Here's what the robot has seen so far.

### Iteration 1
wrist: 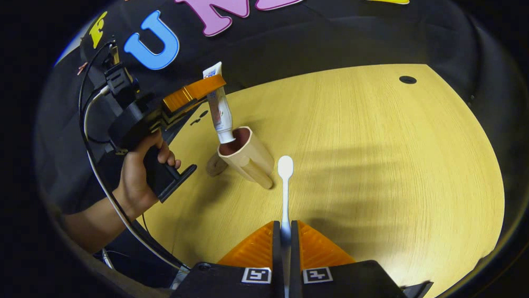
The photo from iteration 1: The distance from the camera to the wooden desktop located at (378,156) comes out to 25.2 cm.

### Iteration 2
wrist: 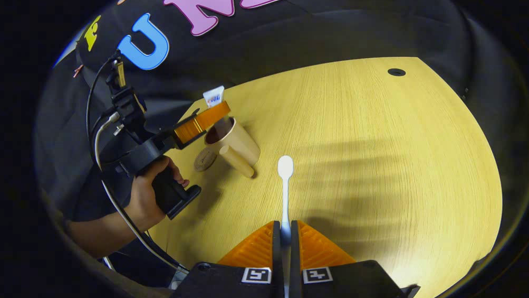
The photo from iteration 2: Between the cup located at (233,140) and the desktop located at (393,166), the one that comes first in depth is the desktop.
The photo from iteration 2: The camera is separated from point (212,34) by 44.1 cm.
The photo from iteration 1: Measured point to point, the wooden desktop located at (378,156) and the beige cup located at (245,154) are 23.7 cm apart.
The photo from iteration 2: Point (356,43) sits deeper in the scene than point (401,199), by 21.0 cm.
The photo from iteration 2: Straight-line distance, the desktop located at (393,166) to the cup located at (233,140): 28.3 cm.
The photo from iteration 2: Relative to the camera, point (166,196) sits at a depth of 22.2 cm.
